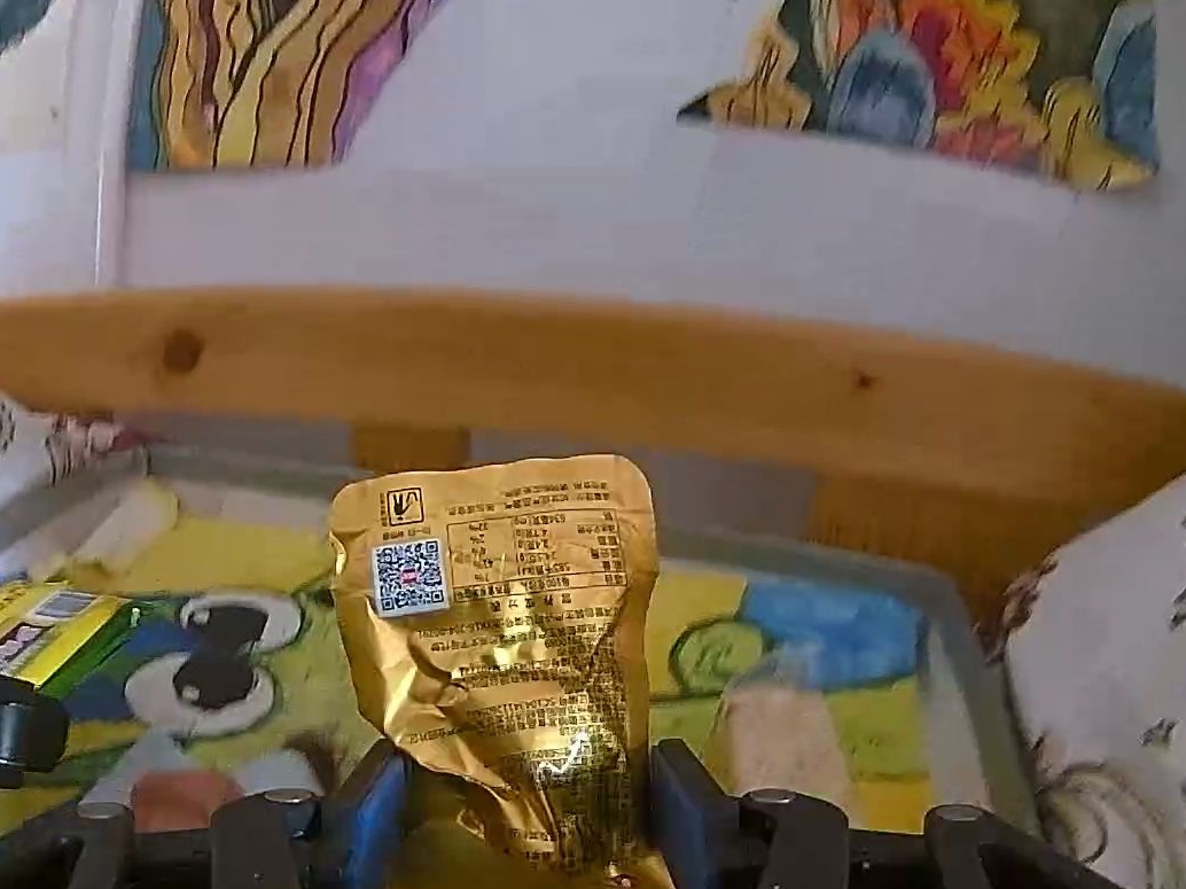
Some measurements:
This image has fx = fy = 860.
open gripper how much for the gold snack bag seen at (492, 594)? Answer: 4.9 centimeters
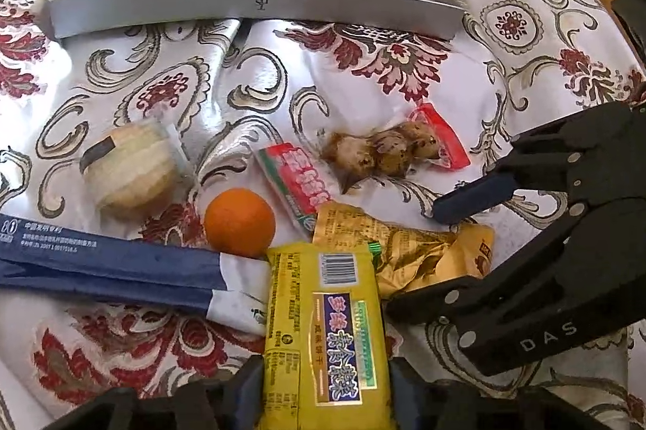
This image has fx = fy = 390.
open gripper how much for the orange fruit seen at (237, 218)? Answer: 3.5 centimeters
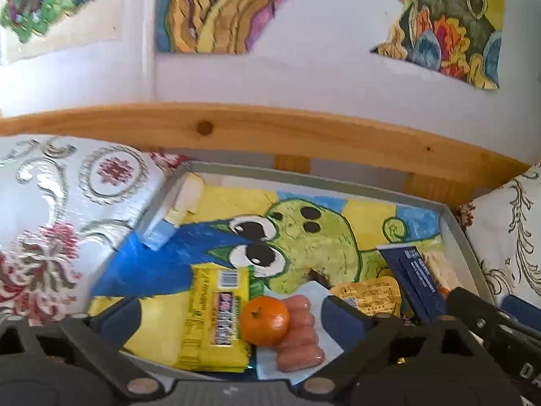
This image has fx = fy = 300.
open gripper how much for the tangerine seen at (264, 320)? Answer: 3.6 centimeters
